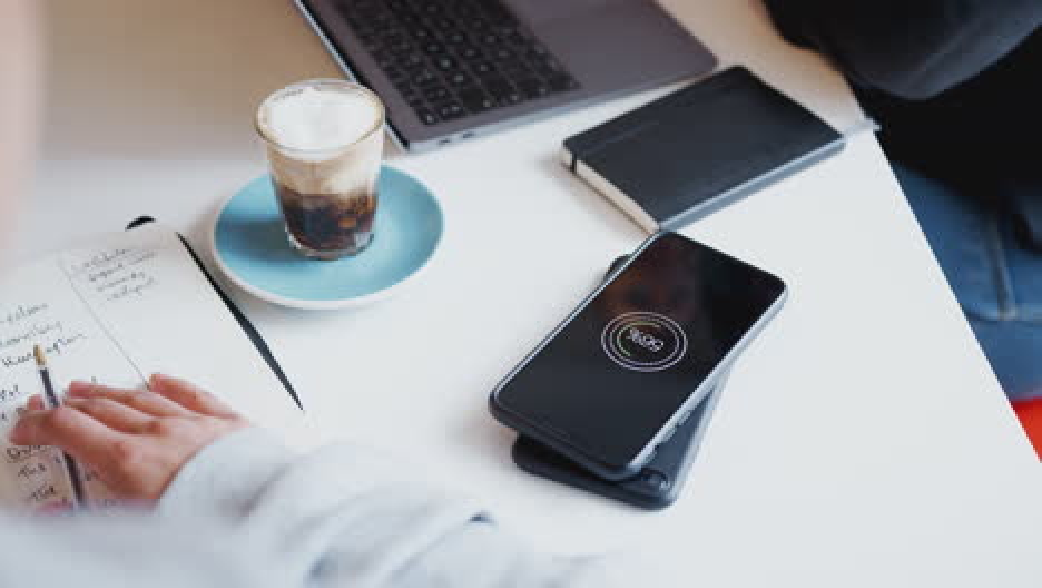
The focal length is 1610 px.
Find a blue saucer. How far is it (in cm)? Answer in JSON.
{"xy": [328, 279], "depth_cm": 92.7}
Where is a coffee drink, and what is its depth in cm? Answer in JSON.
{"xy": [323, 163], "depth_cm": 90.0}
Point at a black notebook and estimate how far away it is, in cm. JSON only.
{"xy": [700, 148], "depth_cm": 101.6}
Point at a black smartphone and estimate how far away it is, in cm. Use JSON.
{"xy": [637, 355], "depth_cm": 87.1}
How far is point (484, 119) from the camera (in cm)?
103.5
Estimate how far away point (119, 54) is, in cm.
108.7
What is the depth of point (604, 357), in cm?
87.1
